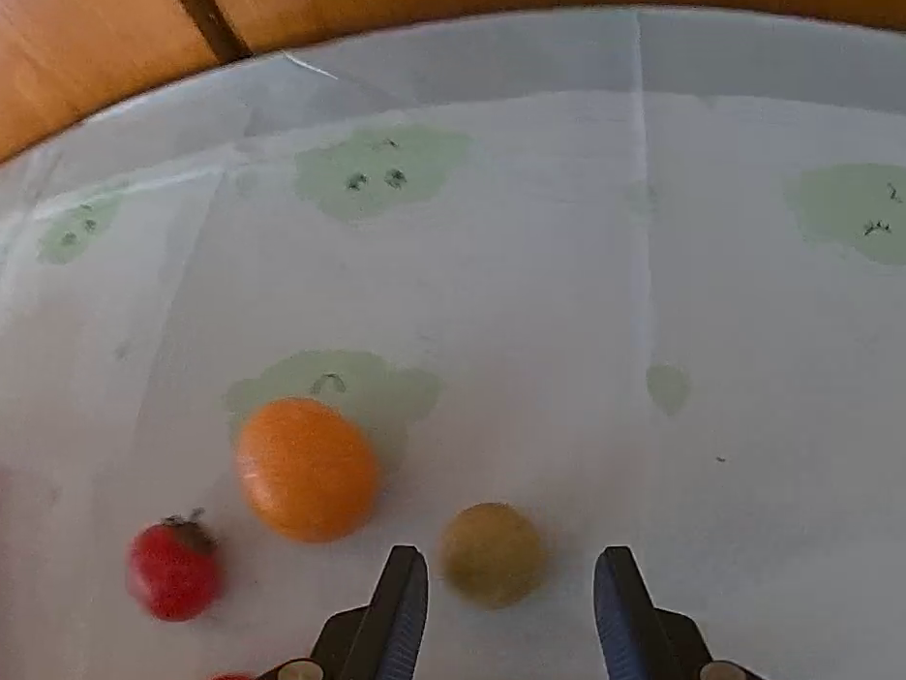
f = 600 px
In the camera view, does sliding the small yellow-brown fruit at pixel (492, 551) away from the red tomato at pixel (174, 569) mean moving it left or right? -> right
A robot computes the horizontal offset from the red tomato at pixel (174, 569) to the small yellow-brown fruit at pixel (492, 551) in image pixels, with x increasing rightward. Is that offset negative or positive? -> positive
